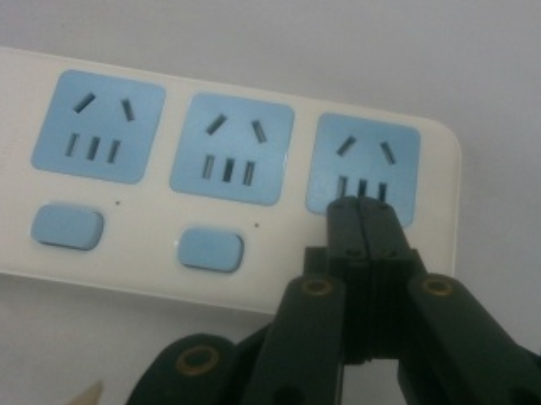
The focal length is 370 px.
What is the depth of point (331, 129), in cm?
11.9
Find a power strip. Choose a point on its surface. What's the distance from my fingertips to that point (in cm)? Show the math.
Where the fingertips would meet: pixel (352, 231), depth ~ 11.2 cm
Power strip: pixel (153, 180), depth ~ 11.1 cm
Forward = object depth - fingertip depth = 11.1 - 11.2 = -0.1 cm
Right of the fingertips ~ -6.0 cm
Down from the fingertips ~ -1.5 cm
Straight-line distance = sqrt(forward**2 + right**2 + down**2) = sqrt((-0.1)**2 + (-6.0)**2 + (-1.5)**2) = 6.2 cm
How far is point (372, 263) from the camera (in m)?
0.076
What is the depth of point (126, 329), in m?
0.128
